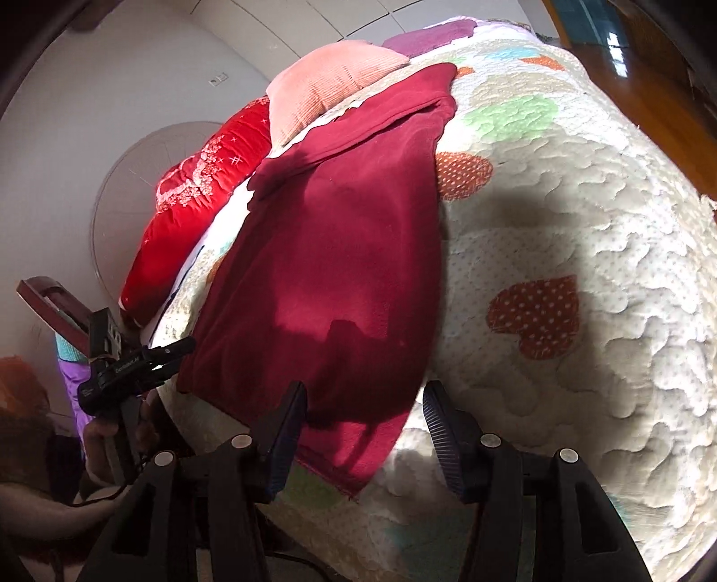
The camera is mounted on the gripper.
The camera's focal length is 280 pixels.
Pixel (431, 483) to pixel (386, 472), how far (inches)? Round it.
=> 1
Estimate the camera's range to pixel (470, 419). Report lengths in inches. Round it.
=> 3
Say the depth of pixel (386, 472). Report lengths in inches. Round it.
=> 5
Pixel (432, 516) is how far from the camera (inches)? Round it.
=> 4
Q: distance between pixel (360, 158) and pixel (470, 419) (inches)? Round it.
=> 11
